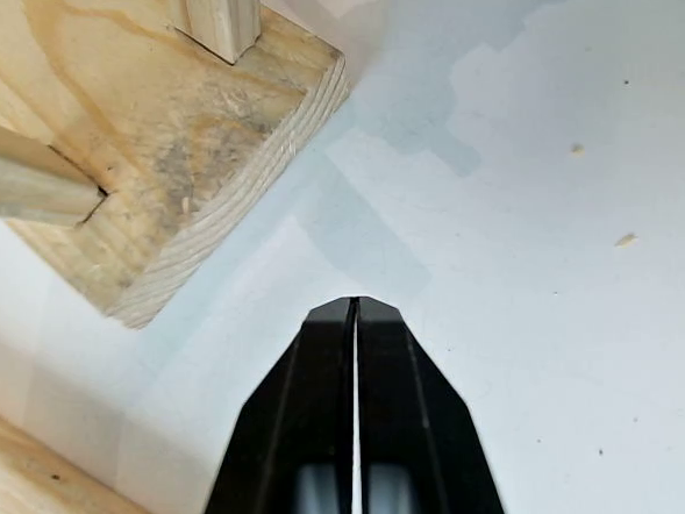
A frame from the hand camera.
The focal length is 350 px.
So which is further, the point at <643, 104> or the point at <104, 442>? point at <643, 104>
What is the distance between the point at <104, 442> and the point at <170, 282>, measured point to point? Measure in cm. 6.3
Distance of the point at <262, 327> from the lens? Measure in cm. 13.6
How far is the point at <101, 157> from me, looking through this camera? Measure in cm. 13.2
How far away does the point at <65, 228> sit from the point where this was shot? Measure in cm. 12.5
Depth reading at the point at <170, 282>? Measure in cm. 13.5
